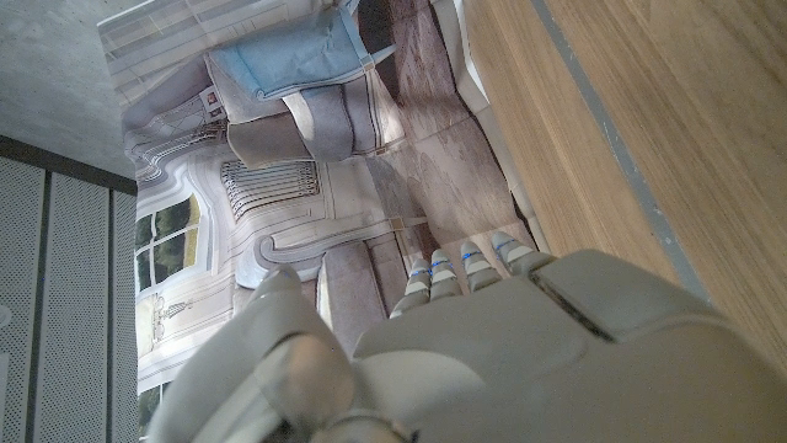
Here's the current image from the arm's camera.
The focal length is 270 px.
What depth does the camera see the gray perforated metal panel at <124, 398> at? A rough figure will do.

approx. 41 inches

